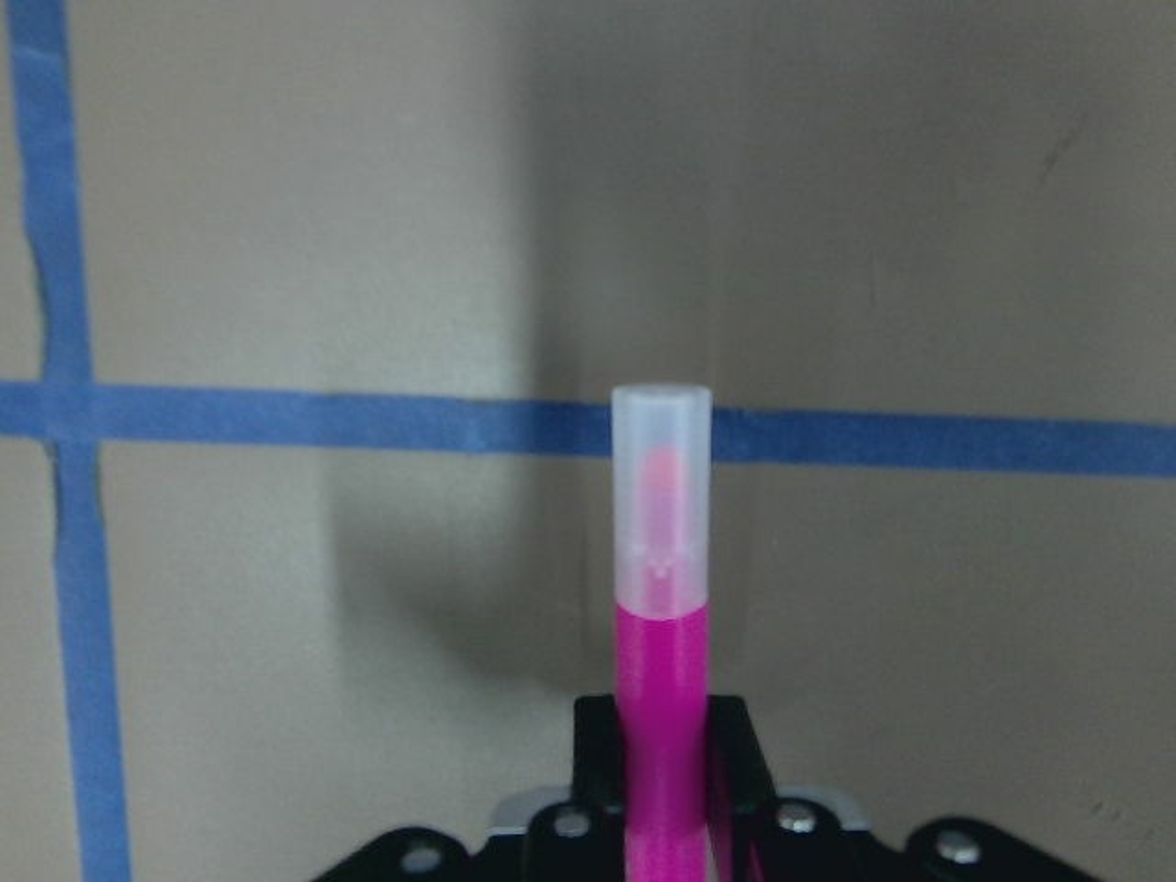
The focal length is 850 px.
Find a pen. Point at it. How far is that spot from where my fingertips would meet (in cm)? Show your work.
Where the fingertips would meet: pixel (659, 750), depth ≈ 16.0 cm
Pen: pixel (662, 609), depth ≈ 14.0 cm
Ahead = object depth − fingertip depth = 14.0 − 16.0 = -2.0 cm
Right of the fingertips ≈ -0.1 cm
Down from the fingertips ≈ -3.0 cm
Straight-line distance = √(ahead² + right² + down²) = √((-2.0)² + (-0.1)² + (-3.0)²) = 3.6 cm
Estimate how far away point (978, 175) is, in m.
0.166
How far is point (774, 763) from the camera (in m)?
0.186
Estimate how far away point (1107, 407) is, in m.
0.173
